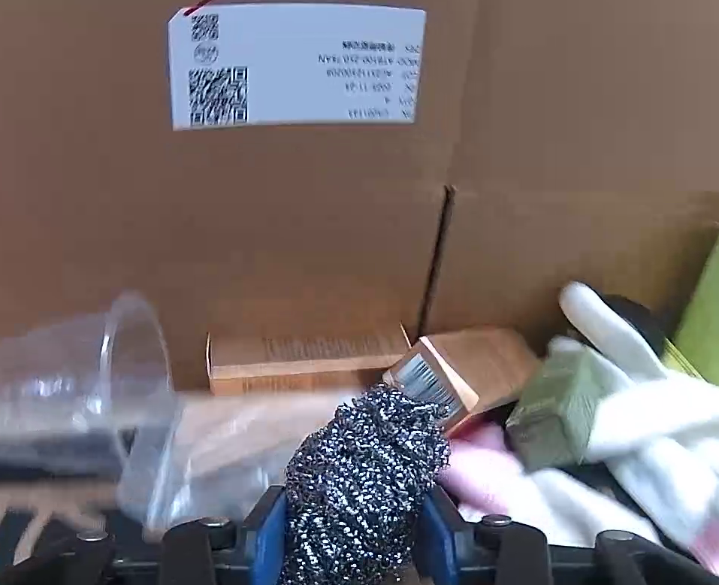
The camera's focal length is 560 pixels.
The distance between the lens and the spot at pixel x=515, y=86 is 19 cm.
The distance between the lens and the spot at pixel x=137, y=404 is 16 cm.
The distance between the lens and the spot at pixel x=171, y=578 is 8 cm.
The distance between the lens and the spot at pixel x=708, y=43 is 19 cm.
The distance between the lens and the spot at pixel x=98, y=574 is 7 cm.
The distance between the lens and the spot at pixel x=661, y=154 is 22 cm.
